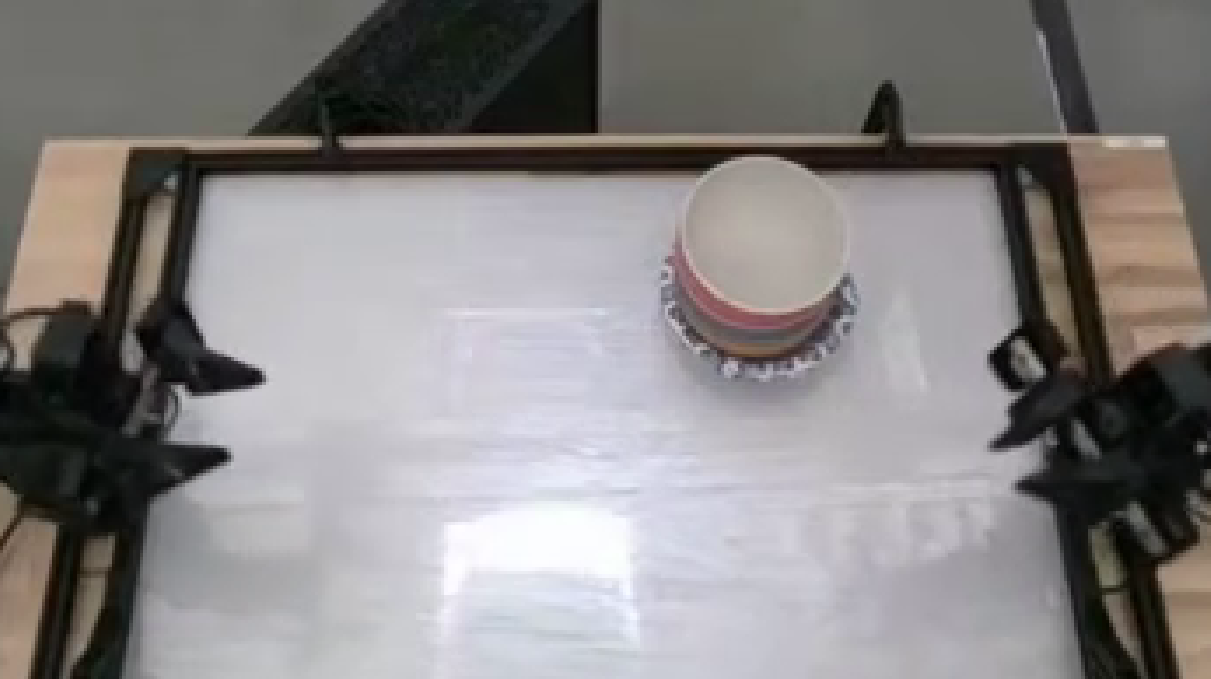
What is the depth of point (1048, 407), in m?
0.741
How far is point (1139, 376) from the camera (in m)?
0.721
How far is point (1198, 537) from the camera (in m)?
0.694
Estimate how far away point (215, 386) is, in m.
0.805
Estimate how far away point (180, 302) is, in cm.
81.8
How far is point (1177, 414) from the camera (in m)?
0.695
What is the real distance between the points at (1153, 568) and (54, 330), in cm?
72.4
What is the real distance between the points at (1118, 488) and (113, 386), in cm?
67.8
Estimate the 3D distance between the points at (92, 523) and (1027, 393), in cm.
62.8
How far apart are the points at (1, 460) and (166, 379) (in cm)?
21.4
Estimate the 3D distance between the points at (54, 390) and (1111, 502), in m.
0.693
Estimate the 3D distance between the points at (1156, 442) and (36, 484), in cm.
83.7
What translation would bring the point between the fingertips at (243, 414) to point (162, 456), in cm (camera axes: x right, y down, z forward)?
-4.3, 2.5, -3.4
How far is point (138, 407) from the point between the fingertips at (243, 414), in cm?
7.8
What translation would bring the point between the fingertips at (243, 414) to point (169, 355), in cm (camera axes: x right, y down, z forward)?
-6.1, -4.0, 2.8
